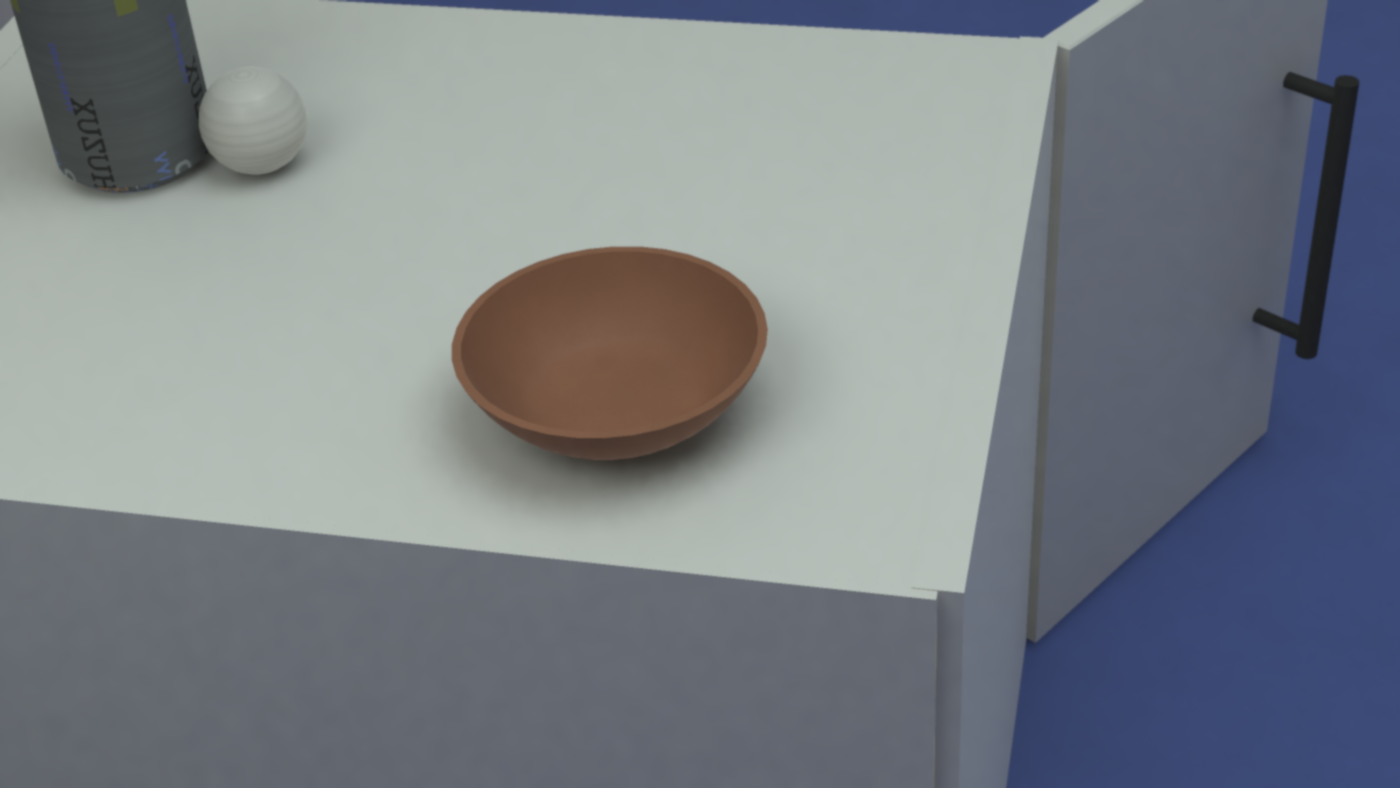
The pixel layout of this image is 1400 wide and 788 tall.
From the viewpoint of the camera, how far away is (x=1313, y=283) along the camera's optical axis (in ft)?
3.43

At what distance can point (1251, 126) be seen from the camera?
0.99 m

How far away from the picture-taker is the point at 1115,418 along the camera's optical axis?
1013 mm

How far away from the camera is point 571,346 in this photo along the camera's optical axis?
0.70 meters

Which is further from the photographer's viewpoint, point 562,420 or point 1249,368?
point 1249,368

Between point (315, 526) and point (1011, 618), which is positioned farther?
point (1011, 618)

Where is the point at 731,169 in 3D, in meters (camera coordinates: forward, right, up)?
(0.787, 0.012, 0.083)

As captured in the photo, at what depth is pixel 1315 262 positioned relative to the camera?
103.8cm

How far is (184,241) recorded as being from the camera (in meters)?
0.77

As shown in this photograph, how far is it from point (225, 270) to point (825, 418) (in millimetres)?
230

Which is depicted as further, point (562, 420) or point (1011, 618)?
point (1011, 618)

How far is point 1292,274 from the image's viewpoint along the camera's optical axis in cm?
128.0

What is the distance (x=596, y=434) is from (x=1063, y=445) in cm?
40.9

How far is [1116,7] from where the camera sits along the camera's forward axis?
0.86 m

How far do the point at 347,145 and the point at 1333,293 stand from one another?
2.231 feet

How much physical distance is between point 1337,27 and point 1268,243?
50.8 cm

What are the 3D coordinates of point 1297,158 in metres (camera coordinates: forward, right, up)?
(1.048, 0.294, 0.116)
